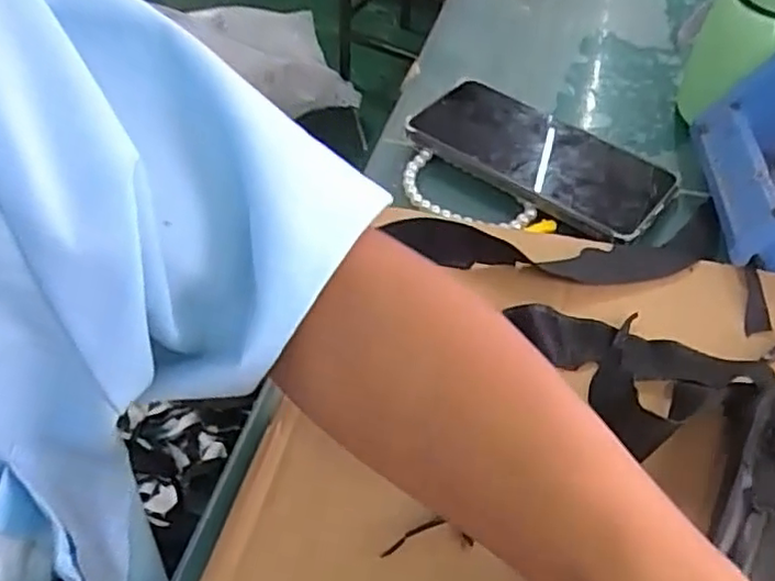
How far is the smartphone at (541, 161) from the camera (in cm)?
41.6
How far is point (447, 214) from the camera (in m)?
0.401
